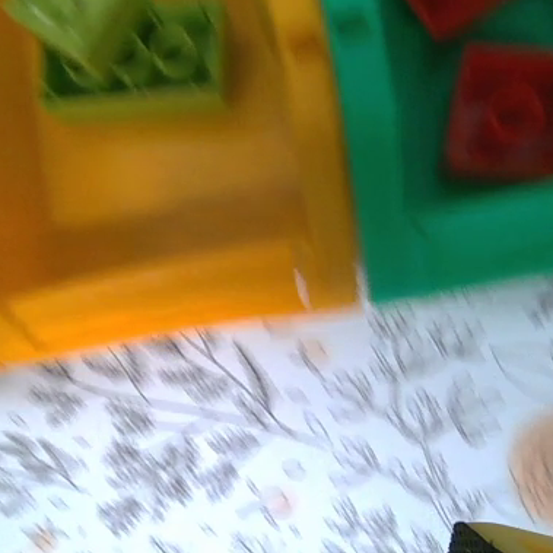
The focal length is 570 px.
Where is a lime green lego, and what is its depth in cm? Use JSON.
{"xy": [169, 70], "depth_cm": 18.2}
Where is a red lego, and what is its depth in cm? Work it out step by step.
Location: (520, 99)
Endpoints: (512, 179), (524, 50)
Span in pixels = sqrt((524 - 512)^2 + (179 - 50)^2) = 130 px
Real span: about 3.4 cm
Distance from the camera = focal length * real span / span in pixels = 570 * 3.4 / 130 = 14.9 cm
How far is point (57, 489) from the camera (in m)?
0.225
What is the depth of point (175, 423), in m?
0.212
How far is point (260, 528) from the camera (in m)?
0.204
